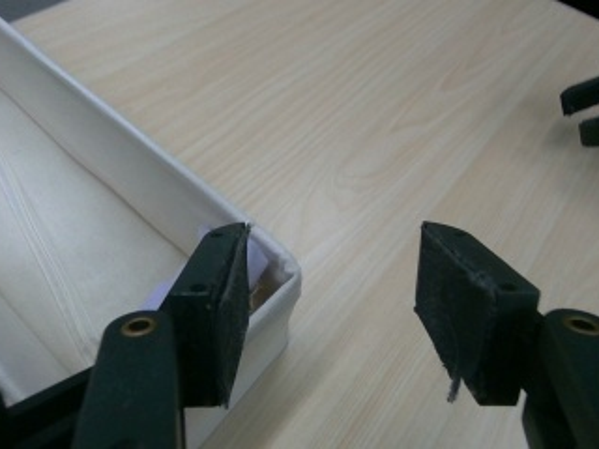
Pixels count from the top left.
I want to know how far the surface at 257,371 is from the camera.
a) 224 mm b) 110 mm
a
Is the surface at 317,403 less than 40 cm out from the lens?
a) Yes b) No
a
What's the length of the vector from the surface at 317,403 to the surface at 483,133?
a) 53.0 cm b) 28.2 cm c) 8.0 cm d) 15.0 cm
b
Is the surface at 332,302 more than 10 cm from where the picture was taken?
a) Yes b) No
a
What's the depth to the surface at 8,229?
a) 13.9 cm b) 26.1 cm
b
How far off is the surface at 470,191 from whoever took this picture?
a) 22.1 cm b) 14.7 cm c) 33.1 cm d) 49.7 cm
c
